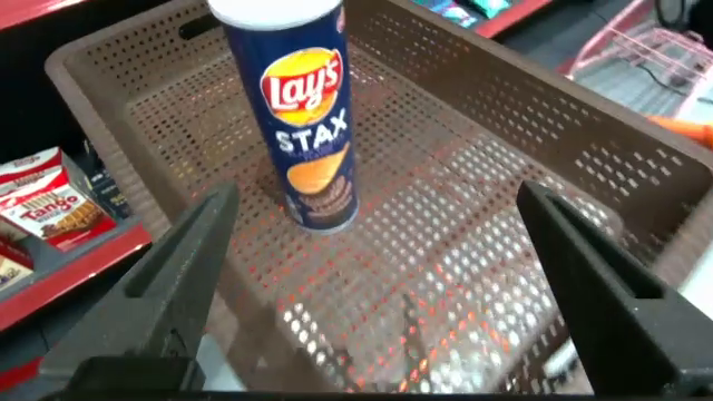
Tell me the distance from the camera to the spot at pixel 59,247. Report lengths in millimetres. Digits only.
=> 639
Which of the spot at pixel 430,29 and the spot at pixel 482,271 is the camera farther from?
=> spot at pixel 430,29
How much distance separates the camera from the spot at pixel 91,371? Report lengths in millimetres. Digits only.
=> 59
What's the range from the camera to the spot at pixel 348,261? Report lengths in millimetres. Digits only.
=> 333
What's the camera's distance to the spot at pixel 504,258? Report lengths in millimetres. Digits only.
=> 326
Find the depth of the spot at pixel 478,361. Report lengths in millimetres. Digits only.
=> 278
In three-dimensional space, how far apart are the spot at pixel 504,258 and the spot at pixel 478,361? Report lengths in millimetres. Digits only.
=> 94
